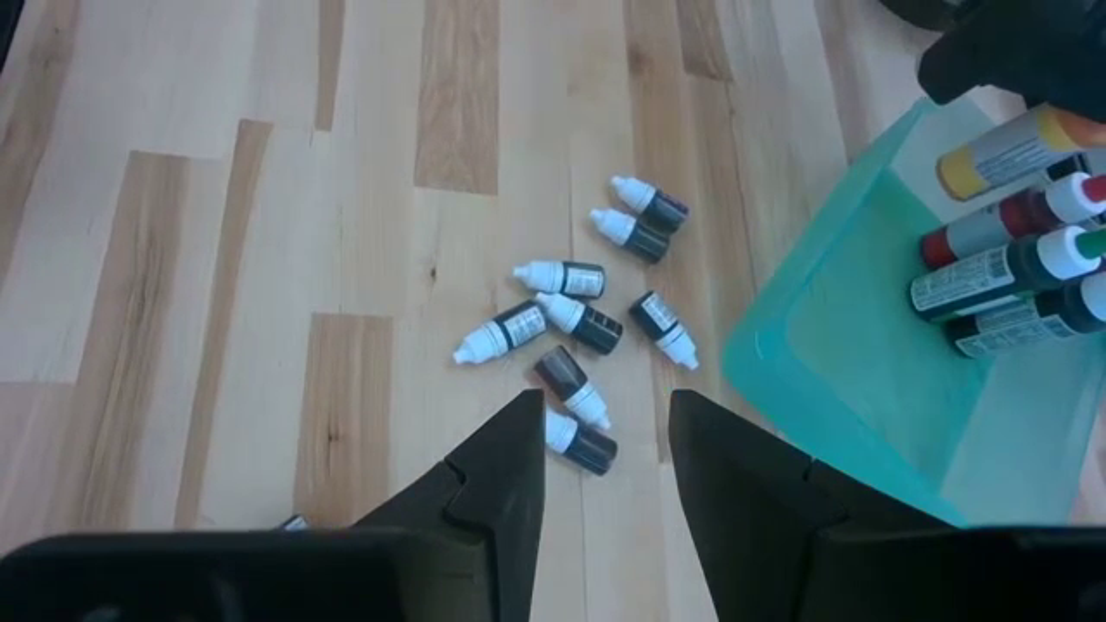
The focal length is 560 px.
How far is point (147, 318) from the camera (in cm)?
24.4
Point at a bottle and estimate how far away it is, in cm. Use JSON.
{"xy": [662, 327], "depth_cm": 30.2}
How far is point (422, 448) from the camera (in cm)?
26.3
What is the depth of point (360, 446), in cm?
25.6
